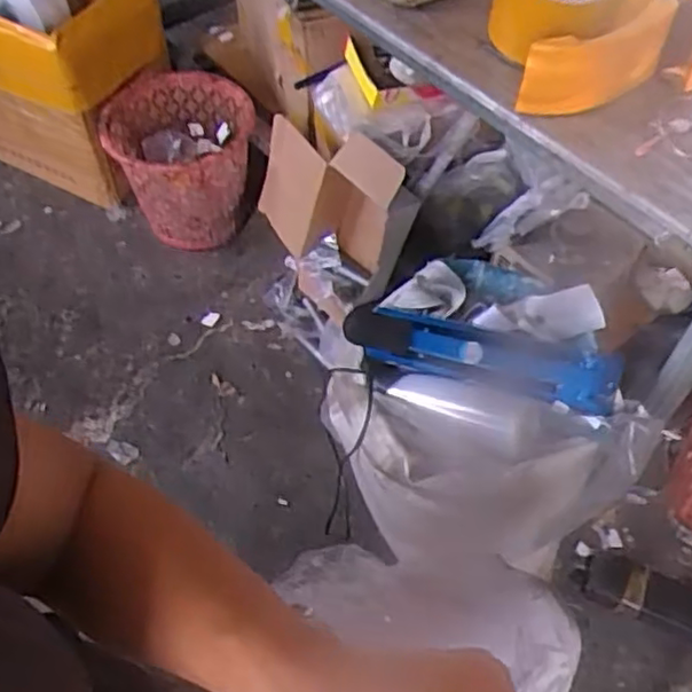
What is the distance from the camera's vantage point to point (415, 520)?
0.847 metres

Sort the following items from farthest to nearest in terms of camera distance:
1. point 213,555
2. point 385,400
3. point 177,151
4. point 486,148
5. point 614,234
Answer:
point 177,151 > point 486,148 > point 614,234 > point 385,400 > point 213,555

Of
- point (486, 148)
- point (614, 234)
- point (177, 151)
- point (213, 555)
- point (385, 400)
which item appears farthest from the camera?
point (177, 151)

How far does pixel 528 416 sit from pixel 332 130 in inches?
26.97

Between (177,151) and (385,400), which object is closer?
(385,400)

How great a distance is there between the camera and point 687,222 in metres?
0.486

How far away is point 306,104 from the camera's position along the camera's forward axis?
138.4cm

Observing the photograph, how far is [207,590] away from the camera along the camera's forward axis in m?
0.357

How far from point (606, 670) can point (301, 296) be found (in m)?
0.800

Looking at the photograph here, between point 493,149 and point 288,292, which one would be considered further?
point 288,292

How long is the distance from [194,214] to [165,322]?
213 mm

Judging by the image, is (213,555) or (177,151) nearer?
(213,555)

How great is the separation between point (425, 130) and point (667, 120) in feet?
2.438

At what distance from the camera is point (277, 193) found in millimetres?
1418

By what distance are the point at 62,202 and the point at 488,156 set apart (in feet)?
2.943

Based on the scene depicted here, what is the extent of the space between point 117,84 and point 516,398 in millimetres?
1055

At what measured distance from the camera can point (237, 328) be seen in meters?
1.400

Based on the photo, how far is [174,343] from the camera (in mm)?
1374

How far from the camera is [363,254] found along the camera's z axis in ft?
4.221

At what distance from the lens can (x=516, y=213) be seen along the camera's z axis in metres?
1.177

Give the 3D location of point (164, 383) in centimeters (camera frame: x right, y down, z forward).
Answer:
(-32.3, 6.6, 131.7)

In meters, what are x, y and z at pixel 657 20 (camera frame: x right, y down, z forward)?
(0.224, -0.235, 0.532)

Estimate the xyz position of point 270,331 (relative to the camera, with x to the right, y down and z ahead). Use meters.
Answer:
(-0.142, -0.027, 1.401)
